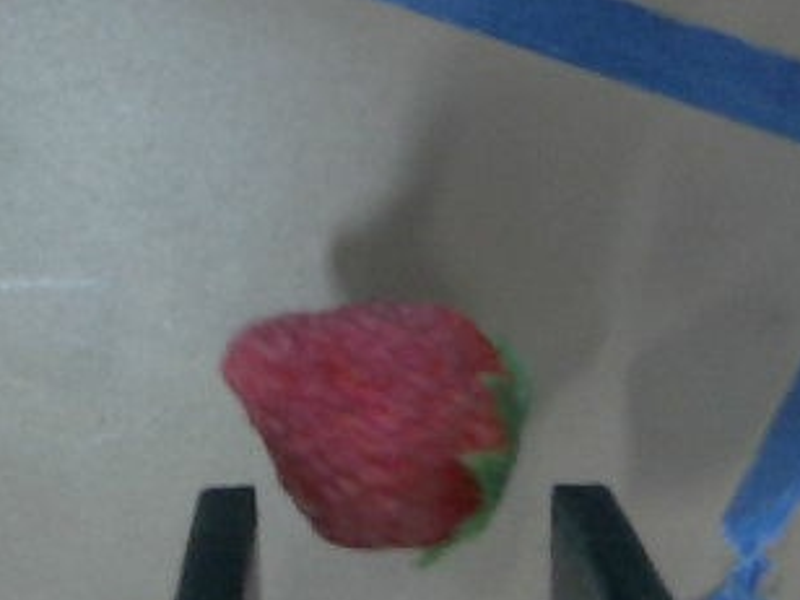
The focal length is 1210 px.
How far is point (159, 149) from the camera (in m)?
0.164
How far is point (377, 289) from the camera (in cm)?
16.4
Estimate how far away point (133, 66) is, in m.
0.161
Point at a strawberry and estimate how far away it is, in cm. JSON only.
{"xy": [377, 424], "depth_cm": 14.3}
